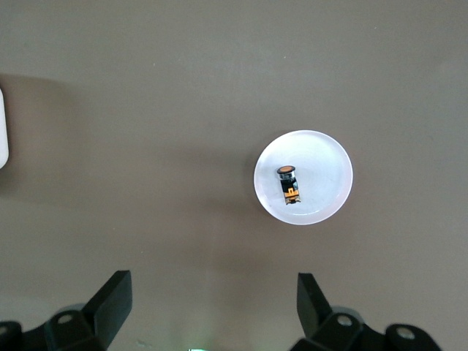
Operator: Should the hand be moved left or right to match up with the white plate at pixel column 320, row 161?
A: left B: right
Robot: B
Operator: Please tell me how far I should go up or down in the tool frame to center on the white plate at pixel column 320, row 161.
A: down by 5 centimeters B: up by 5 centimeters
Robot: B
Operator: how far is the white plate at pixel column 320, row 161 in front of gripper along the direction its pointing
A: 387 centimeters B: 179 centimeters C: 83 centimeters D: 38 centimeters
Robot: D
